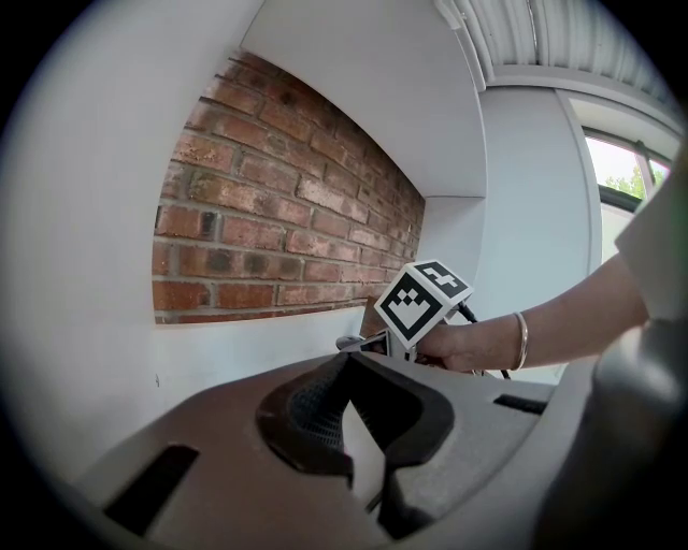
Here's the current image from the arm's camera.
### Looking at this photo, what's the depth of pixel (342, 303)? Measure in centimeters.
48.1 cm

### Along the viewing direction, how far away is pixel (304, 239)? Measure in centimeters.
34.7 cm

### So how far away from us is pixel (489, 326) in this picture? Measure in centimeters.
13.4 cm

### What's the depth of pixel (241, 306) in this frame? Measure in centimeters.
27.8 cm

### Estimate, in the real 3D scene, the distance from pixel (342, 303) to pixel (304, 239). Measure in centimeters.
22.8 cm

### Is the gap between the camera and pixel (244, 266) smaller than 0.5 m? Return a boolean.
True

